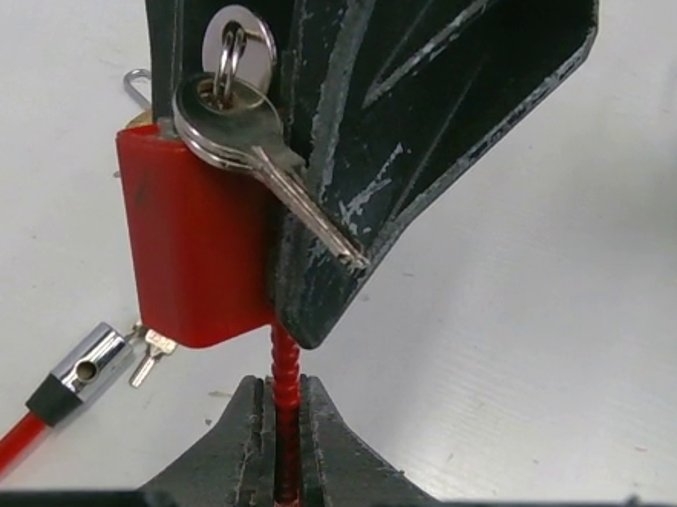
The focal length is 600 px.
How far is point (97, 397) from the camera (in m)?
0.34
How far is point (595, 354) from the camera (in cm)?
31.9
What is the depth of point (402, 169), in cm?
9.9
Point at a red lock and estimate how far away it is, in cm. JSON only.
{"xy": [201, 224], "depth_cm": 8.4}
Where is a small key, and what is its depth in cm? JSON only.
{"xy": [238, 137], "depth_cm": 7.9}
